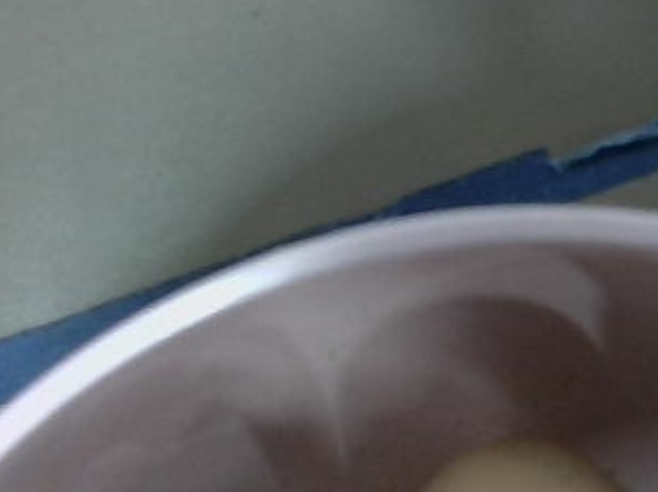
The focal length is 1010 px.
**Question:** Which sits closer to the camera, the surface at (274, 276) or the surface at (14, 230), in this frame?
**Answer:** the surface at (274, 276)

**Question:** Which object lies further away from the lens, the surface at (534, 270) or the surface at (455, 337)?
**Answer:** the surface at (455, 337)

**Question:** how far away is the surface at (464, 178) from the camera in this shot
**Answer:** 158 mm

